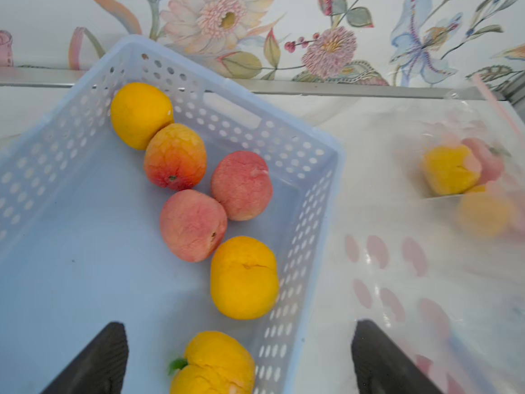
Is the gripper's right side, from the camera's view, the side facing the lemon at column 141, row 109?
no

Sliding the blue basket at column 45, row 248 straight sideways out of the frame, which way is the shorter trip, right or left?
left

